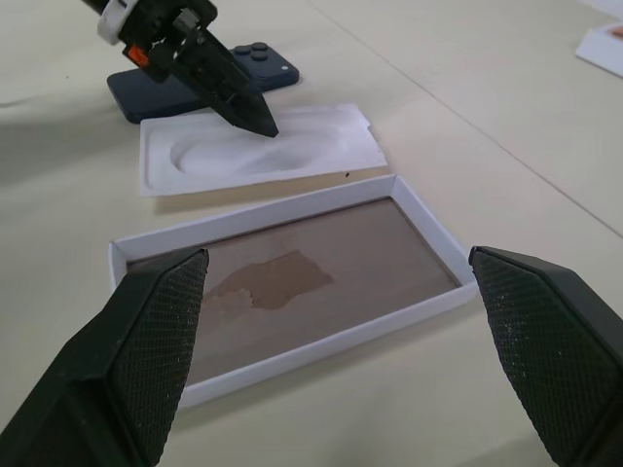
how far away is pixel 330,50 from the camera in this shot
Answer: 0.401 meters
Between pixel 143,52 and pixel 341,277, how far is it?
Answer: 0.180 meters
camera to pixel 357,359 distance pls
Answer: 0.179 meters
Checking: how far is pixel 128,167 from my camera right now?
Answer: 0.267 meters
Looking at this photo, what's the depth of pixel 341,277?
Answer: 0.208 meters
